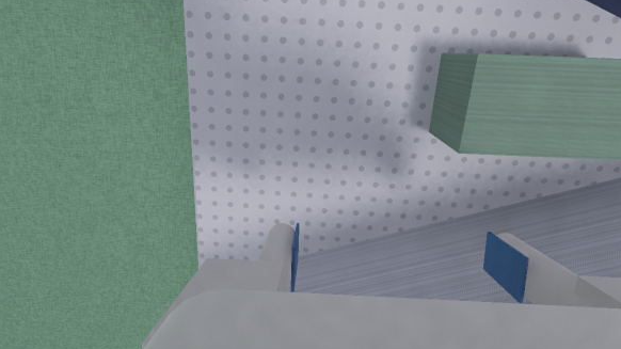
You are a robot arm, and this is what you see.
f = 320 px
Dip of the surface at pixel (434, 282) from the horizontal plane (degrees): 90
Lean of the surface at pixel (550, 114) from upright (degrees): 90
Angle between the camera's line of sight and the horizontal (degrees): 68
